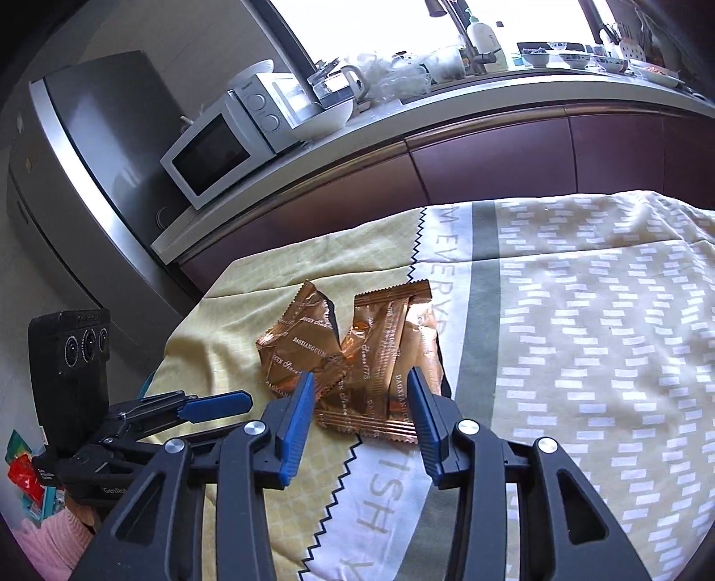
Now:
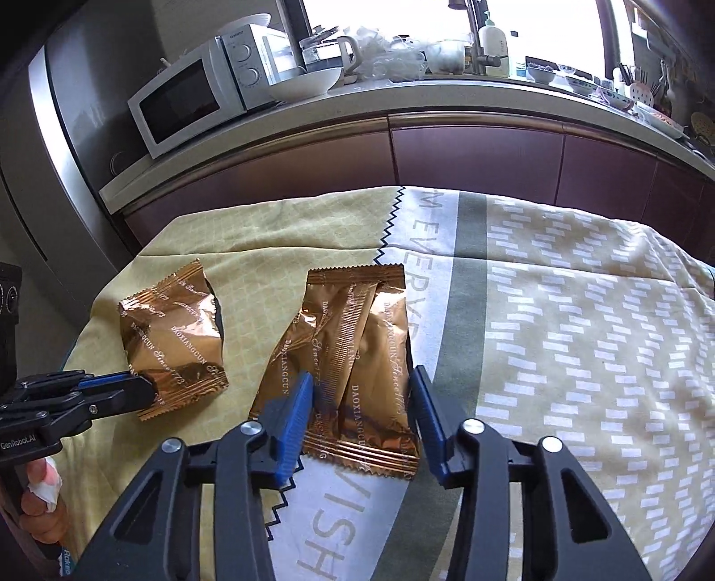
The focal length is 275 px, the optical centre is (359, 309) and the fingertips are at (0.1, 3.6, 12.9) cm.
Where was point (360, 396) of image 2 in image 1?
[401, 380]
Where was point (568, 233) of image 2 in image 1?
[570, 218]
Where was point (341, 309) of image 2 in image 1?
[383, 320]
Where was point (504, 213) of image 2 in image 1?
[511, 214]
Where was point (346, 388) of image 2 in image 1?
[392, 378]
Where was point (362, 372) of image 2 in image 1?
[403, 364]
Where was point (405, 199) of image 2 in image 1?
[428, 218]
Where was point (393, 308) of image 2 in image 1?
[424, 315]
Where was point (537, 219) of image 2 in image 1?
[540, 213]
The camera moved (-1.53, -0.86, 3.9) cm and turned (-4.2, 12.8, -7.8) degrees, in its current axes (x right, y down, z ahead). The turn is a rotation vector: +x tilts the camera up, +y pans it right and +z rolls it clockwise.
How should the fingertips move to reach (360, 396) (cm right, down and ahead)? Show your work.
Match in image 1: (401, 380)
Lens distortion: small
Without the rotation = (401, 380) rotated by (4.2, -12.8, 7.8) degrees = (331, 359)
Disparity in y = 359 - 396 = -37 px
Pixels from centre = 359 - 309 = 50 px
Depth = (focal length · move down - pixels from centre · move ahead) / disparity = (275 · (-0.86) - 50 · 3.9) / (-37) = (-236.5 - 195) / (-37) = -431.5 / (-37) = 11.7 cm
Right of the camera = (x - centre x) · depth / focal length = (360 - 359) · 11.7 / 275 = 0.0 cm
Down from the camera = (y - centre y) · depth / focal length = (396 - 309) · 11.7 / 275 = 3.7 cm
Offset = (right, down, depth) - fingertips = (0.0, 3.7, 11.7) - (0.1, 3.6, 12.9) = (-0.1, 0.1, -1.2) cm
Would the fingertips close on that exact spot? yes
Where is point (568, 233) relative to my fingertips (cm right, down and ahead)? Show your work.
Match in image 1: (570, 218)
Lens distortion: too large to triangulate
Depth ≈ 15.6 cm
Right of the camera ≈ 15.7 cm
Down from the camera ≈ -5.7 cm
Offset = (right, down, depth) - fingertips = (15.7, -5.7, 15.6) - (0.1, 3.6, 12.9) = (15.6, -9.3, 2.7) cm
Would the fingertips close on that exact spot? no
